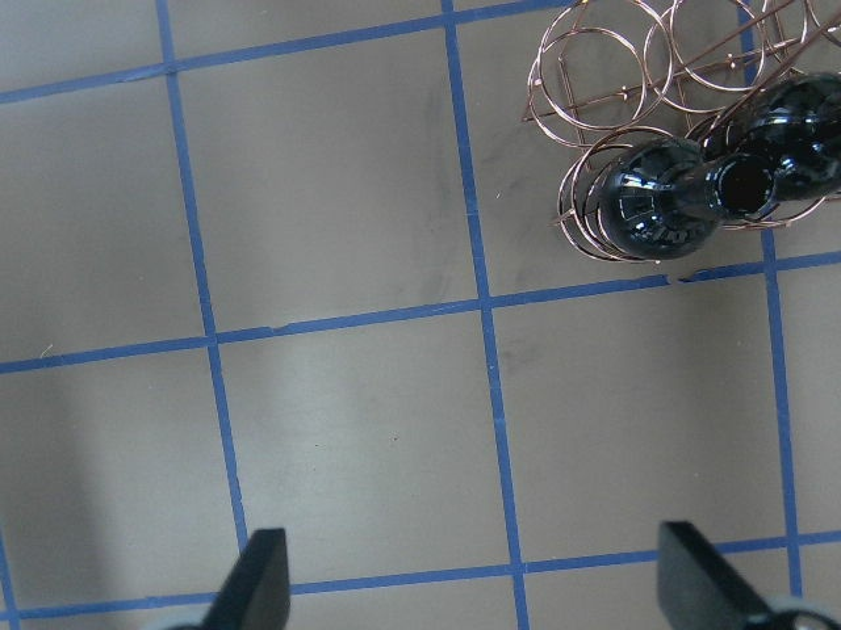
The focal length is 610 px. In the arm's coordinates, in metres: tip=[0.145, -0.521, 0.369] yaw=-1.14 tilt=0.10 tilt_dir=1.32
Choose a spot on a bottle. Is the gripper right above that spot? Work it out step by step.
Bottle: at (664, 202)
Where the gripper would land: (472, 369)
Error right in the image ~ 0.109 m
Error up in the image ~ 0.114 m
Image right, in the arm's axes = (cos(yaw), sin(yaw)) = (cos(-1.14), sin(-1.14)) = (0.418, -0.909)
Image up, in the arm's axes = (-sin(yaw), cos(yaw)) = (0.909, 0.418)
Move = error right * image right + error up * image up = 0.109 * (0.418, -0.909) + 0.114 * (0.909, 0.418) = (0.149, -0.051) m
New position = tip + move = (0.145, -0.521) + (0.149, -0.051) = (0.294, -0.572) m
Distance to move = sqrt(0.149**2 + (-0.051)**2) = 0.157 m
Lined up (within 0.02 m)? 0.157 >= 0.02, so no
